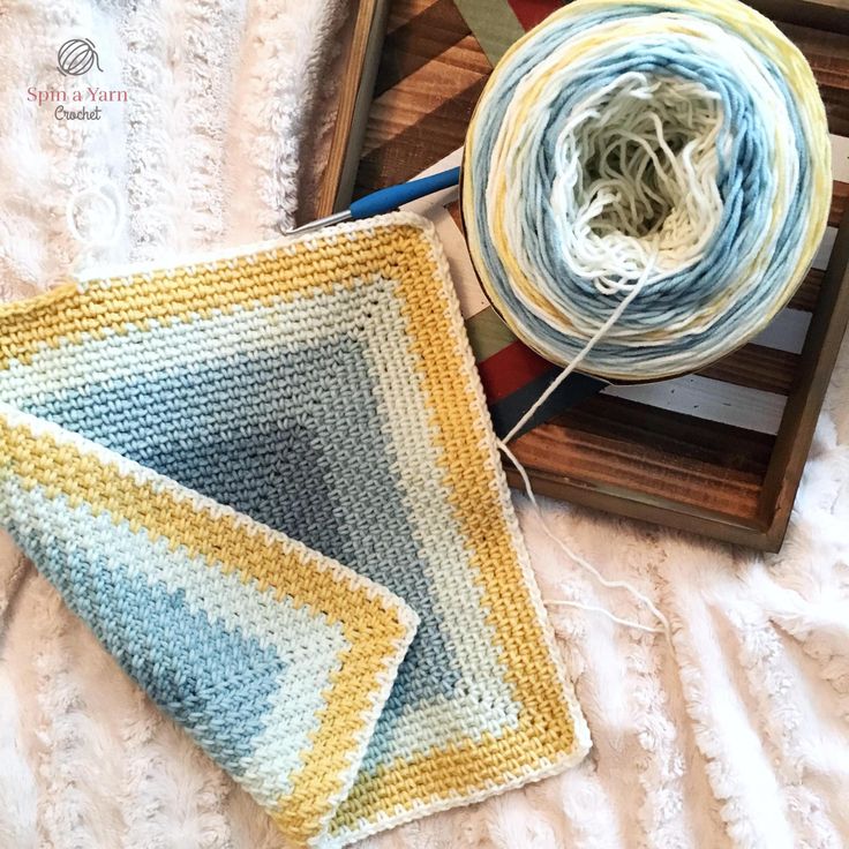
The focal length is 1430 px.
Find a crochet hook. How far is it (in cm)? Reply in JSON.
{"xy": [384, 200], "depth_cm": 62.3}
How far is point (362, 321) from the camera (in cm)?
63.4
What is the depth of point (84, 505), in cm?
59.9
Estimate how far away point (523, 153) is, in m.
0.540
